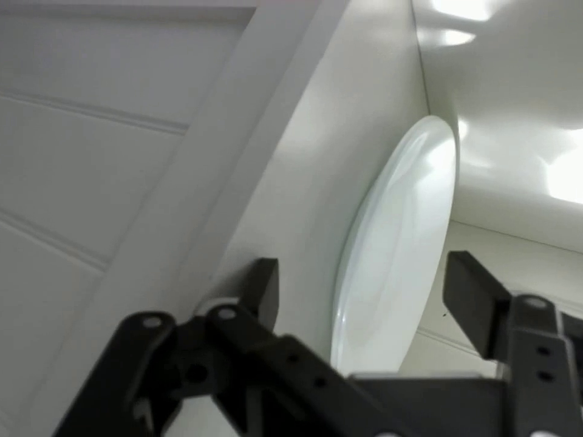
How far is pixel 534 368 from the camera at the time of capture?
89 millimetres

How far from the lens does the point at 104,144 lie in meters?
0.208

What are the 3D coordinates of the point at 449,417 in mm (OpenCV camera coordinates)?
(30, 38, 85)

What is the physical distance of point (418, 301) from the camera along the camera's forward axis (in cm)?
31.7

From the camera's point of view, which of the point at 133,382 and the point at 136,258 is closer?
the point at 133,382

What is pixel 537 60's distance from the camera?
0.218m

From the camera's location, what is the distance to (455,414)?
3.37 inches

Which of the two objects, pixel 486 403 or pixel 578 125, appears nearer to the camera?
pixel 486 403

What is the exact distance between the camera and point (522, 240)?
391 millimetres

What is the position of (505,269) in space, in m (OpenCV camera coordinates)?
(0.183, 0.044, 0.386)

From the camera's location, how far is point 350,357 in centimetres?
22.4

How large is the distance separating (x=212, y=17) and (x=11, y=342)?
173 millimetres

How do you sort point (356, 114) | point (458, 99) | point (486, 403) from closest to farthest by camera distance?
point (486, 403) < point (356, 114) < point (458, 99)

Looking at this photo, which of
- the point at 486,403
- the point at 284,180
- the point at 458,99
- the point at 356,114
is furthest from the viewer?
the point at 458,99

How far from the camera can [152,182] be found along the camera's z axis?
183 millimetres

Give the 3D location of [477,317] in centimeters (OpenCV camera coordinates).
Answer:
(6.3, 3.4, 15.4)

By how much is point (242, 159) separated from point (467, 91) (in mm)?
165

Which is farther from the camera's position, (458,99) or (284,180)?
(458,99)

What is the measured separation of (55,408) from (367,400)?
125 mm

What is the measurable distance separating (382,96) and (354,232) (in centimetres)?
6.7

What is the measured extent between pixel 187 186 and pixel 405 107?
0.139 m

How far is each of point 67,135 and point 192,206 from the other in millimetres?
108

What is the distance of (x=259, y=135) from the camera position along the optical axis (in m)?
0.156
